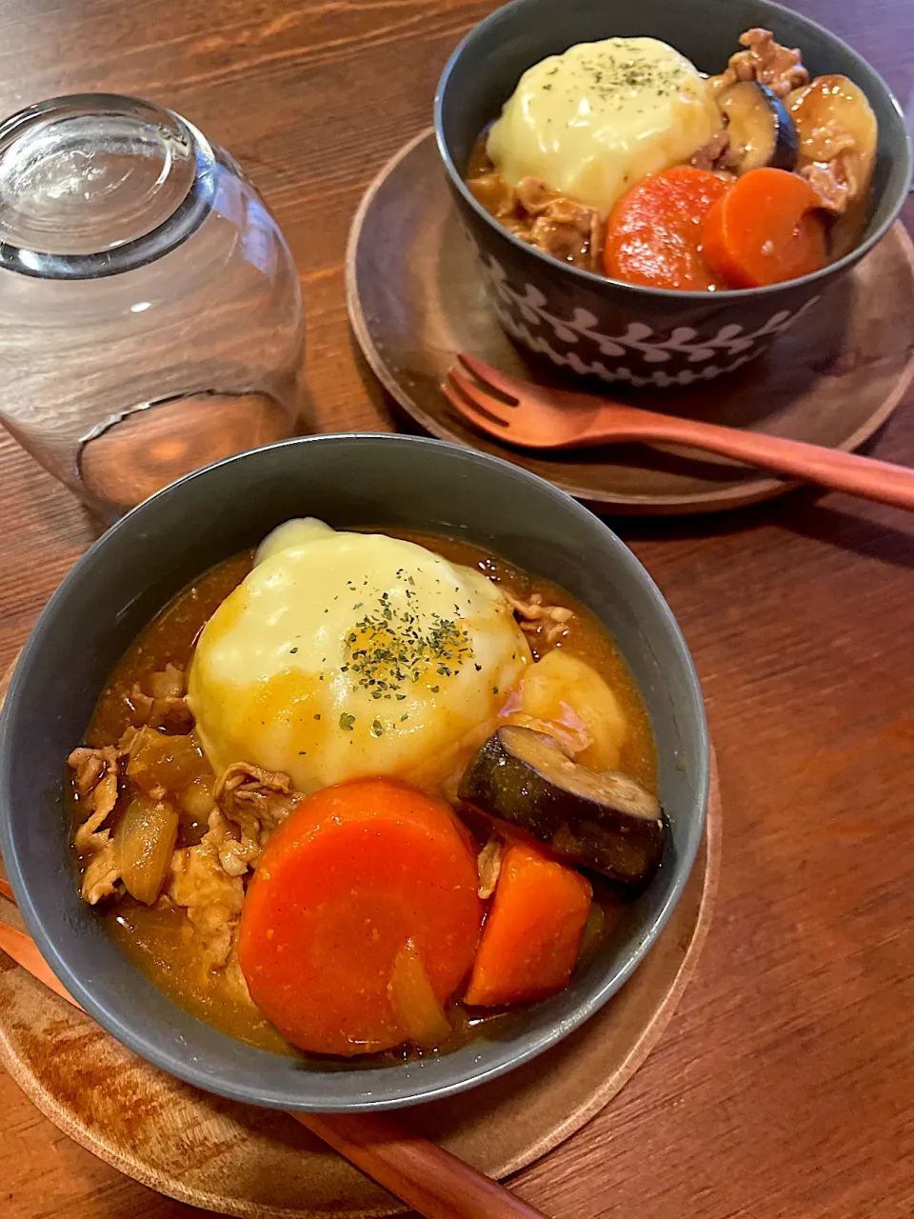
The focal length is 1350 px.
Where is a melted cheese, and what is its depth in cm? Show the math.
Pixel: (353, 662)
Edge pixels: (190, 674), (526, 648)
Size in the image = sqrt((526 - 190)**2 + (674 - 648)**2) = 337 px
Actual size ~ 7.1 cm
Depth = focal length * actual size / size in the image = 1350 * 7.1 / 337 = 28.4 cm
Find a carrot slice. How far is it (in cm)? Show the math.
Pixel: (362, 918)
Edge pixels: (318, 1052), (404, 784)
Size in the image = sqrt((404 - 318)**2 + (1052 - 784)**2) = 281 px
Actual size ~ 5.5 cm
Depth = focal length * actual size / size in the image = 1350 * 5.5 / 281 = 26.4 cm
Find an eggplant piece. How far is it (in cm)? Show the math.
Pixel: (568, 805)
Edge pixels: (475, 756), (661, 856)
Size in the image = sqrt((661 - 475)**2 + (856 - 756)**2) = 211 px
Actual size ~ 4.0 cm
Depth = focal length * actual size / size in the image = 1350 * 4.0 / 211 = 25.6 cm
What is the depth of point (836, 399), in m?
0.36
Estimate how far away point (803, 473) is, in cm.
33.0
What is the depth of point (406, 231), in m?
0.39
